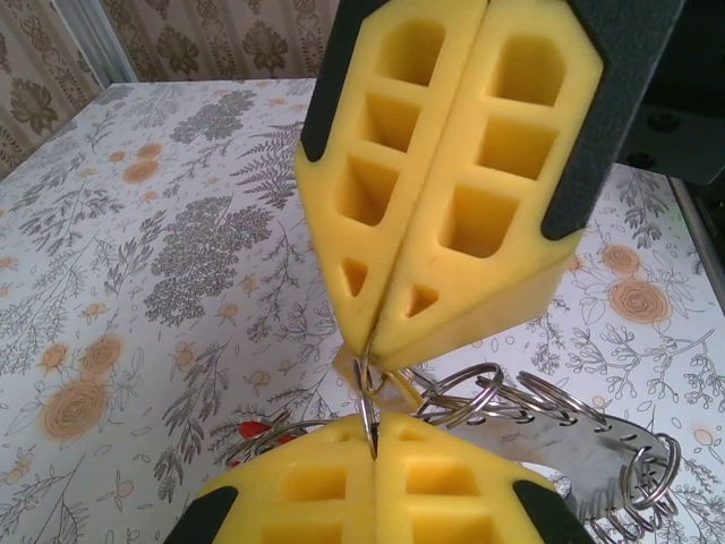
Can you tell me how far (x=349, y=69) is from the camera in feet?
0.250

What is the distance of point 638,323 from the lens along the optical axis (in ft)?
0.982

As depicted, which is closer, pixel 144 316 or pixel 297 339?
pixel 297 339

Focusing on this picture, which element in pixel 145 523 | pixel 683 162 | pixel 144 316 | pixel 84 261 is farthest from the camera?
pixel 84 261

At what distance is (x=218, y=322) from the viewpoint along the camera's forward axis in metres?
0.338

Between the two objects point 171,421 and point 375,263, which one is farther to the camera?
point 171,421

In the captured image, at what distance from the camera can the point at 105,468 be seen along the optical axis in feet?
0.891

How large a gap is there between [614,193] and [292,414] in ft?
1.074

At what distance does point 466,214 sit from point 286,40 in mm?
644

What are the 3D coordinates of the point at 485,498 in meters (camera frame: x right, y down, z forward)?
(0.016, 0.031, 0.060)

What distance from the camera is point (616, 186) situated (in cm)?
39.1

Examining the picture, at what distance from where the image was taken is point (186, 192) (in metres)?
0.455

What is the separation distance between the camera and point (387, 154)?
0.073 meters

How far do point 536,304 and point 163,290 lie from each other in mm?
350

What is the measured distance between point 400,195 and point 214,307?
306mm

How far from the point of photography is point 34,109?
0.584 m

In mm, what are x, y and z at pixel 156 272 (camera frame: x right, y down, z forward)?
(-182, 0, 381)

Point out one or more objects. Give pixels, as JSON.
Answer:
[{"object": "keyring", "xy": [589, 451]}]
